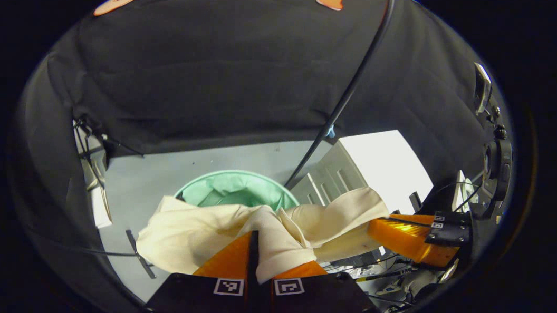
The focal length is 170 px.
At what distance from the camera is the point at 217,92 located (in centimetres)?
69.7

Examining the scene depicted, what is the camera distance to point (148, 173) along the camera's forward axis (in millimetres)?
733

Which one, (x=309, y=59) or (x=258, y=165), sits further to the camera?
(x=258, y=165)

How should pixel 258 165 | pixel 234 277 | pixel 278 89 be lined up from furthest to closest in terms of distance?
pixel 258 165, pixel 278 89, pixel 234 277

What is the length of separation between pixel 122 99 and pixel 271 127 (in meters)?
0.868

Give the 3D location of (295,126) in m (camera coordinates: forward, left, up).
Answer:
(1.056, -0.108, 0.215)

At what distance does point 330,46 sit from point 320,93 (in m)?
0.321

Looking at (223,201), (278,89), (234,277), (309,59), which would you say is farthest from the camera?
(278,89)

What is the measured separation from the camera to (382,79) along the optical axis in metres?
0.669

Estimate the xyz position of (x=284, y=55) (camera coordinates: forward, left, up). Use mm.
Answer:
(618, -38, 506)

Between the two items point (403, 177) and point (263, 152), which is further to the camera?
point (263, 152)

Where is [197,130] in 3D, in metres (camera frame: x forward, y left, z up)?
(0.835, 0.442, 0.165)

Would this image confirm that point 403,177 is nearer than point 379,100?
Yes

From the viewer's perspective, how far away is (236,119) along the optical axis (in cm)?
88.2

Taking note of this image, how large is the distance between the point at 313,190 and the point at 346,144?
0.906 feet

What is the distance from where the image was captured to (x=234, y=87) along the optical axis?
709mm

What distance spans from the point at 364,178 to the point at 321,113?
2.158ft

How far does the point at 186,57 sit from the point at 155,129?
46.9 centimetres

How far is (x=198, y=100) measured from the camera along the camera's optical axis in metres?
0.690

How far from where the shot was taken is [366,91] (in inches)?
30.03

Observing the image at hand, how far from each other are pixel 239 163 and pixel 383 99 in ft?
3.155

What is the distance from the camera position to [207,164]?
895mm

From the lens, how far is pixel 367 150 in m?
0.539
